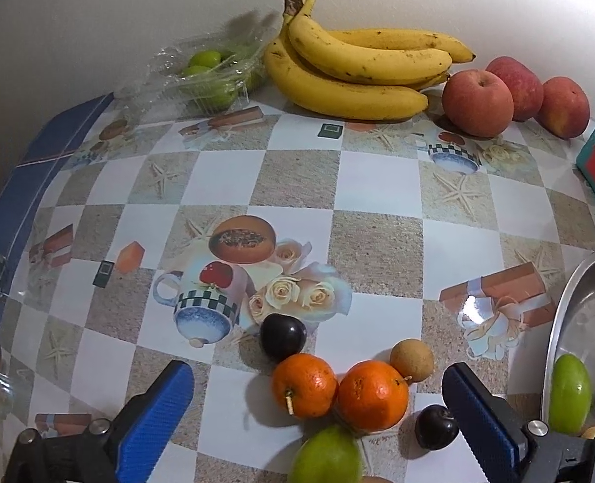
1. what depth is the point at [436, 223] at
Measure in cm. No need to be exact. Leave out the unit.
21
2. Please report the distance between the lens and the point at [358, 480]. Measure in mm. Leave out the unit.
115
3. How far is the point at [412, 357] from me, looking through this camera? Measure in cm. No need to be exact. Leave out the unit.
14
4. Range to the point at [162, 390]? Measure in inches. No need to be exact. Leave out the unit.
3
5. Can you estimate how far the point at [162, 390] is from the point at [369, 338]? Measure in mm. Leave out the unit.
131
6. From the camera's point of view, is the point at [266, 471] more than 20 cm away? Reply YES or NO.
NO.
